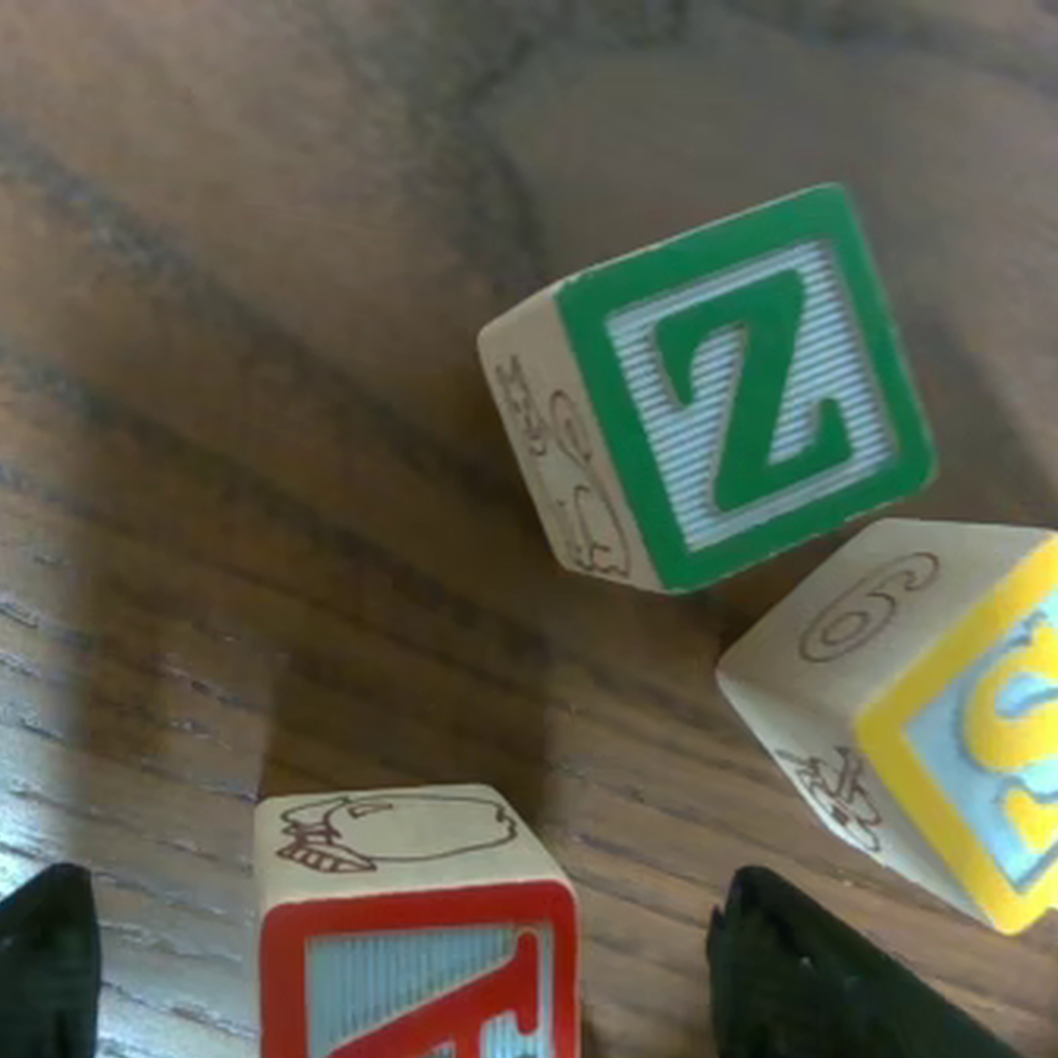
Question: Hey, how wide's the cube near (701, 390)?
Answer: 39 millimeters

